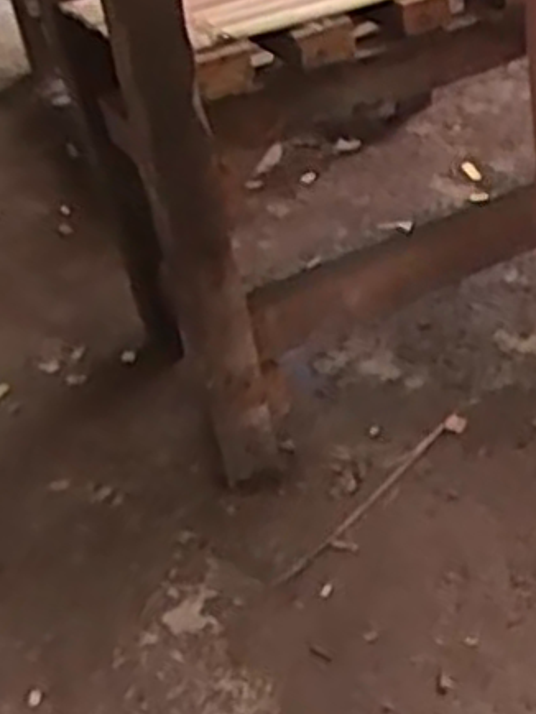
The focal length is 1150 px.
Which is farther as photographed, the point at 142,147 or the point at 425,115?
the point at 425,115

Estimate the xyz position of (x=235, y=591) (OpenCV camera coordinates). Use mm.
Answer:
(-29, 221, 1107)

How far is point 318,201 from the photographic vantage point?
166.9 centimetres

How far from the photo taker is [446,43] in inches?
42.81

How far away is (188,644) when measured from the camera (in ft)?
3.513

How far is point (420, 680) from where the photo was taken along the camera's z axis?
99.6 cm

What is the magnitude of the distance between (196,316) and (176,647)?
0.992 ft

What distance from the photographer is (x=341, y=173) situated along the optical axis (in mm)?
1746

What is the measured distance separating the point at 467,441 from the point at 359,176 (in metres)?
0.634

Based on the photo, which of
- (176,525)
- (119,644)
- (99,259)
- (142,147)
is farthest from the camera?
(99,259)

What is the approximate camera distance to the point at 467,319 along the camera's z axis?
4.566ft

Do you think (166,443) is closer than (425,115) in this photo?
Yes

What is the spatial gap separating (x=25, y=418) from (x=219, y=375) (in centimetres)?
35.6

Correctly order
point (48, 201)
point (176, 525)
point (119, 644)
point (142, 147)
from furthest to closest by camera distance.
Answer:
1. point (48, 201)
2. point (176, 525)
3. point (119, 644)
4. point (142, 147)

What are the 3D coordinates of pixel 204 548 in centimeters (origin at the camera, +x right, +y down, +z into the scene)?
(-6.1, 18.9, 116.4)

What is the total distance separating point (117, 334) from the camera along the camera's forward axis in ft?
4.774

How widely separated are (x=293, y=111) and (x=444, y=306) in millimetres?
418

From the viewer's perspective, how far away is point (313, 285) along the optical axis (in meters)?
1.185

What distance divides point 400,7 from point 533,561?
0.539 m

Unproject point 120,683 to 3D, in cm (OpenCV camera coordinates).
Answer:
(-12.7, 28.5, 104.5)

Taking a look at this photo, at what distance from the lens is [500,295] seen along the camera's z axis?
1419 mm

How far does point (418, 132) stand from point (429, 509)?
83.5cm
